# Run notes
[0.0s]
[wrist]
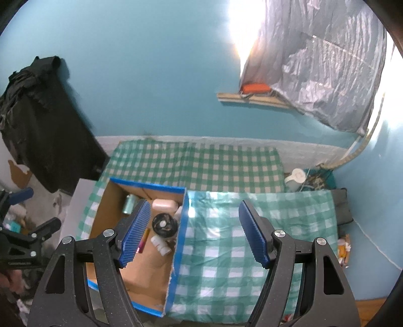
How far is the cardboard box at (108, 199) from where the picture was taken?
About 380 mm.
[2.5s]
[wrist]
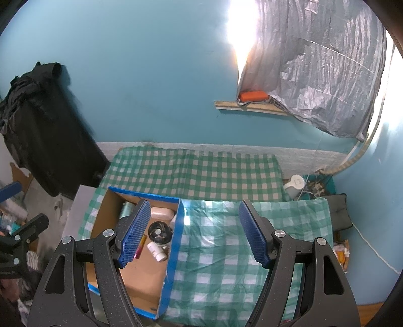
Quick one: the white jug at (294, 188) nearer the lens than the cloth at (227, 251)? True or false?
false
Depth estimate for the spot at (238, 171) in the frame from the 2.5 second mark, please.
Its depth is about 916 mm.
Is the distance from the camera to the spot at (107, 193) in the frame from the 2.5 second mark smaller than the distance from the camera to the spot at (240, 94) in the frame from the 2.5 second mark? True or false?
true
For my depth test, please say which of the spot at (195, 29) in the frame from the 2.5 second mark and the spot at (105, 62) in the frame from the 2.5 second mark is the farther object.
The farther one is the spot at (105, 62) in the frame from the 2.5 second mark.
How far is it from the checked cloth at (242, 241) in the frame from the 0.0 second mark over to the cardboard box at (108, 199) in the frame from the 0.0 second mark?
approx 386 mm
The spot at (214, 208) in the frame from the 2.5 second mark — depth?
Estimated at 450 mm.
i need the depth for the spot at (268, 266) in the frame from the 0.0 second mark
62 mm from the camera.
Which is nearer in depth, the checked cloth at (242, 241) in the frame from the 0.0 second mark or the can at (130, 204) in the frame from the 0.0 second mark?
The checked cloth is closest.
